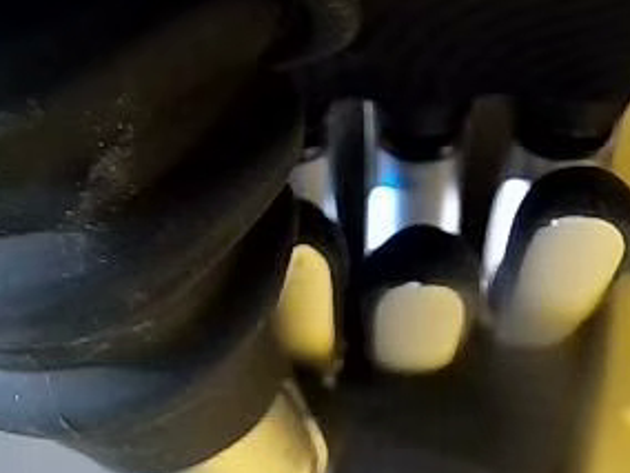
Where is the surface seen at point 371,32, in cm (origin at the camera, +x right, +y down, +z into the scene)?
(0.7, -2.4, 8.9)

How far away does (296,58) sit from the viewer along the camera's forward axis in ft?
0.253

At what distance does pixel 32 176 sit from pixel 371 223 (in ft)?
0.232

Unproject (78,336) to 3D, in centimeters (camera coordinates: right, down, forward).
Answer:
(-2.2, 0.9, 6.3)

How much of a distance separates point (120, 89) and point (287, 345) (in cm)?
6.1

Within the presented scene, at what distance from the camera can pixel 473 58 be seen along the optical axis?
0.092m

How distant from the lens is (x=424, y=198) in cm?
11.2

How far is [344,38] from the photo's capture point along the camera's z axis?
76 millimetres

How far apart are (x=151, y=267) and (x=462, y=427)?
0.091 m

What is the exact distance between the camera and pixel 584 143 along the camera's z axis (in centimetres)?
10.5

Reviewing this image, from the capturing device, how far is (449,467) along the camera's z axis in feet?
0.447

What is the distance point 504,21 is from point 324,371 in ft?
0.208

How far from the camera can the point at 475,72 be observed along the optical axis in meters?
0.094

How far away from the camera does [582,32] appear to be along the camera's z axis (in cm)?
8.9

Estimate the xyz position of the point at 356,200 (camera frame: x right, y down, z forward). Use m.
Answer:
(0.007, -0.005, 0.113)

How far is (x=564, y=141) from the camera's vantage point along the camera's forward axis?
10.4 cm

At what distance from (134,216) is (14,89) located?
0.015m
